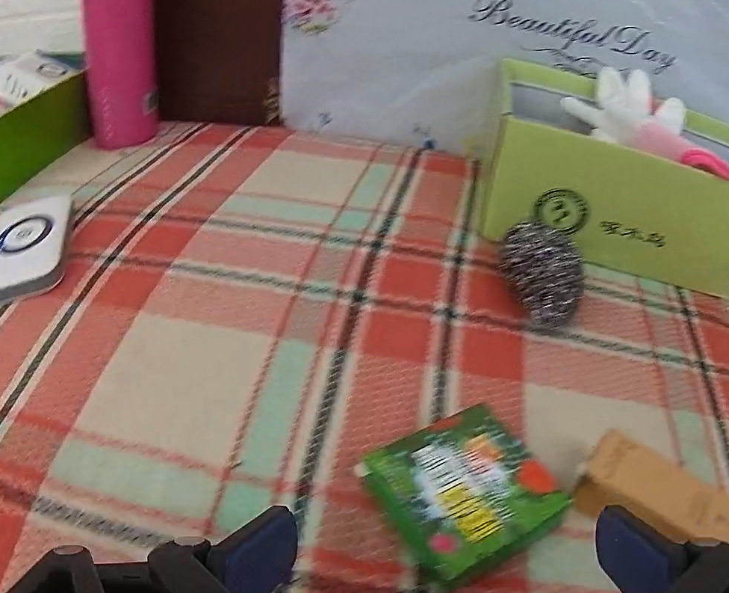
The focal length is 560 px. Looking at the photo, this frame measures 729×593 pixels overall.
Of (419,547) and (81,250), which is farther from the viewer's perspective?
(81,250)

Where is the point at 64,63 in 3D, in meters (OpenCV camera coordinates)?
(-0.308, -0.242, 0.468)

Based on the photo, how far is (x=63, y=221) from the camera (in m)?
0.322

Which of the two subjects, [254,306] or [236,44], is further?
[236,44]

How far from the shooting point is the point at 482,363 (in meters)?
0.273

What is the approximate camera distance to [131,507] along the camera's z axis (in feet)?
0.647

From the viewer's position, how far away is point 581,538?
0.197m

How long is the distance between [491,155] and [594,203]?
7.4 centimetres

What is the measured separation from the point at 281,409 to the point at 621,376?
0.177 meters

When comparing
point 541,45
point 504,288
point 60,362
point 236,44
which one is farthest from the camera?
point 236,44

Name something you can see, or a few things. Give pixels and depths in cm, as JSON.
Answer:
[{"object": "plaid tablecloth", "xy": [169, 351], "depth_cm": 26.5}, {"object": "open lime-green box", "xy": [661, 223], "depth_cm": 31.7}, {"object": "tan carton", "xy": [665, 496], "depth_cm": 18.8}, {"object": "green packet", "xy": [463, 500], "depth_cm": 19.1}, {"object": "pink bottle", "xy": [117, 40], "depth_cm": 40.9}, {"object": "steel scouring ball", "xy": [541, 272], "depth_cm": 28.5}]

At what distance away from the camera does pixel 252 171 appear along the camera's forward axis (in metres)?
0.414

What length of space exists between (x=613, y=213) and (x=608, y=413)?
0.451ft

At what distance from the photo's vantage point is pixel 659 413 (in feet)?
0.825

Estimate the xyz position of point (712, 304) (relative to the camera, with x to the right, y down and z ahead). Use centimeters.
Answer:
(23.9, -0.1, 33.0)

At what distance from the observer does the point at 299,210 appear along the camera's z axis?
1.216ft

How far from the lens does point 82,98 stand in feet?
1.477

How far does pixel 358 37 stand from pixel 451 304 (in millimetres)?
268
